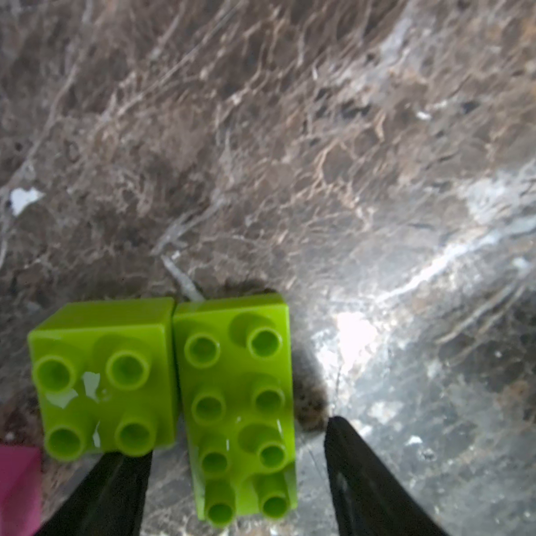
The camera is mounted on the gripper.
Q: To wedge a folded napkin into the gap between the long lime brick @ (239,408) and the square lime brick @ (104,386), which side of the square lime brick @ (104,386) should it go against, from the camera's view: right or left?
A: right
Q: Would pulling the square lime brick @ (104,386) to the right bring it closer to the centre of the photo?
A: yes
